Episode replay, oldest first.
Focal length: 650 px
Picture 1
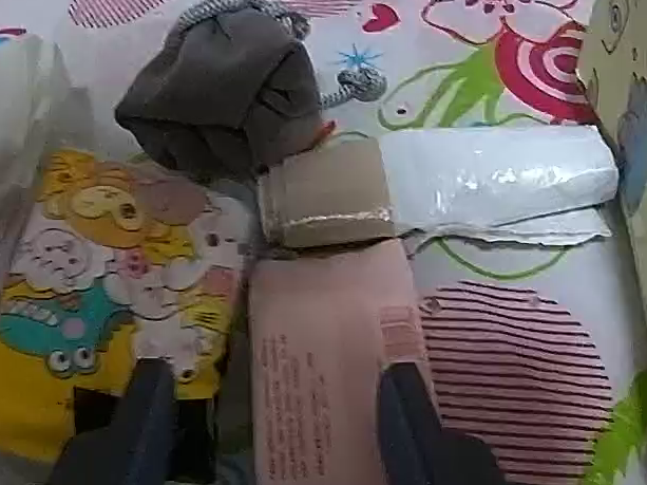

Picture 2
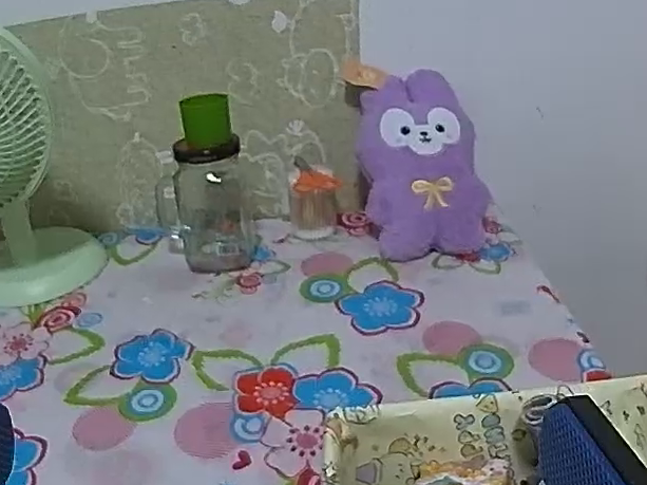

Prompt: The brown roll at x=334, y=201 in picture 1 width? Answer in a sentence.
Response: To fit around the brown roll at x=334, y=201 in picture 1, the fingers should spread 0.033 metres.

